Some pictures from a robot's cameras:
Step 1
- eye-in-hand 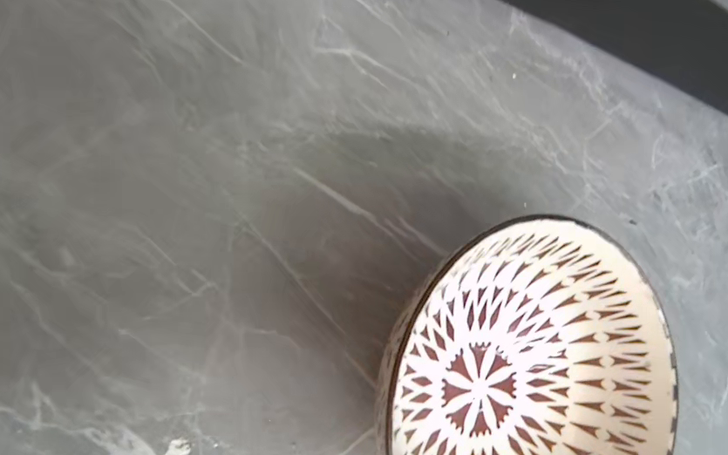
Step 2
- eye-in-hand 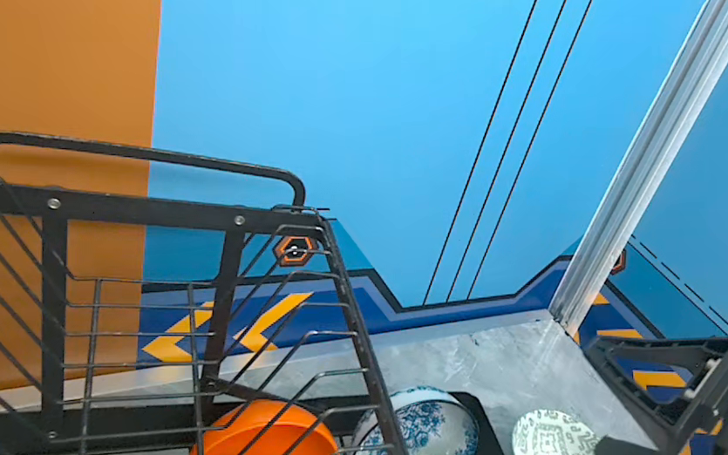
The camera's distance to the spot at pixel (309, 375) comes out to 0.644m.
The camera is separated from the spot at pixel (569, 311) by 0.867m.
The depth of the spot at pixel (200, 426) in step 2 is 0.451m.
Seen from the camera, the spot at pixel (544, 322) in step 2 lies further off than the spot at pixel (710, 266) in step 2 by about 0.138m.
